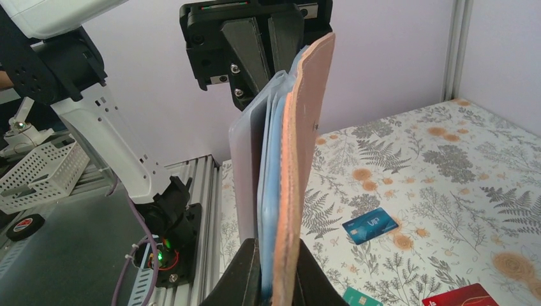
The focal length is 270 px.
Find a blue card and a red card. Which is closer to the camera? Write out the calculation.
Blue card: at (374, 223), depth ≈ 50.0 cm
Red card: at (470, 291), depth ≈ 37.4 cm
Comparison: 37.4 < 50.0
Answer: red card
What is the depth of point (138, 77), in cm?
67.5
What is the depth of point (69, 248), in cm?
63.1
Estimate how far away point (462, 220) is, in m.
0.464
